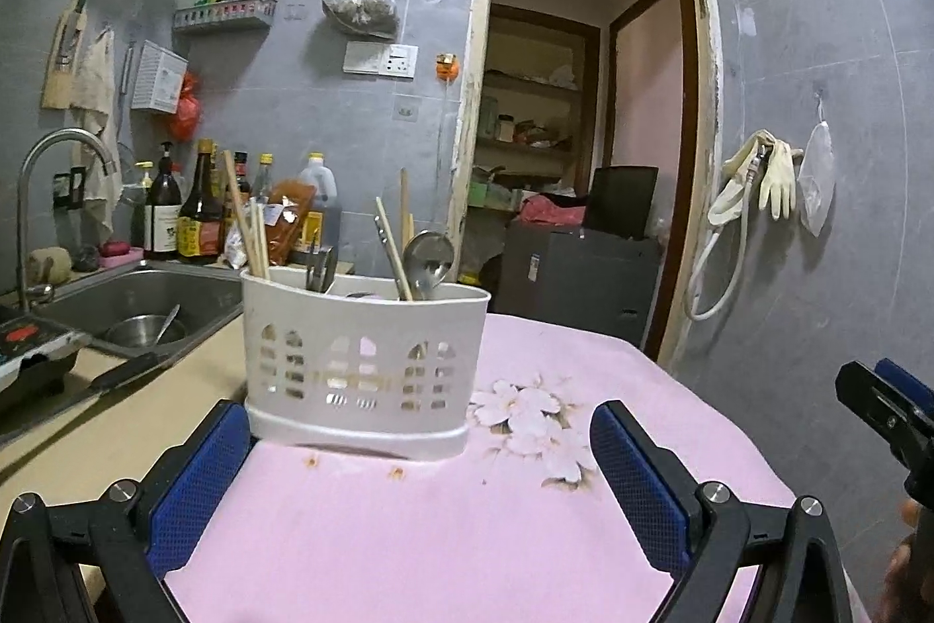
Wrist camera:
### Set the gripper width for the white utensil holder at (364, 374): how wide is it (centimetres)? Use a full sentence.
For the white utensil holder at (364, 374), the width is 17.6 centimetres.

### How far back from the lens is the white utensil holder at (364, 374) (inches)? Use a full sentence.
Measured from the camera, the white utensil holder at (364, 374) is 11.0 inches away.

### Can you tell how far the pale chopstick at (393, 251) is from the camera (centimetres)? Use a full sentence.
Relative to the camera, the pale chopstick at (393, 251) sits at a depth of 31.5 centimetres.

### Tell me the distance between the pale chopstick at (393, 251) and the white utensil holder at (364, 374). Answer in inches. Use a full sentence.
Taking depth into account, the pale chopstick at (393, 251) and the white utensil holder at (364, 374) are 3.8 inches apart.

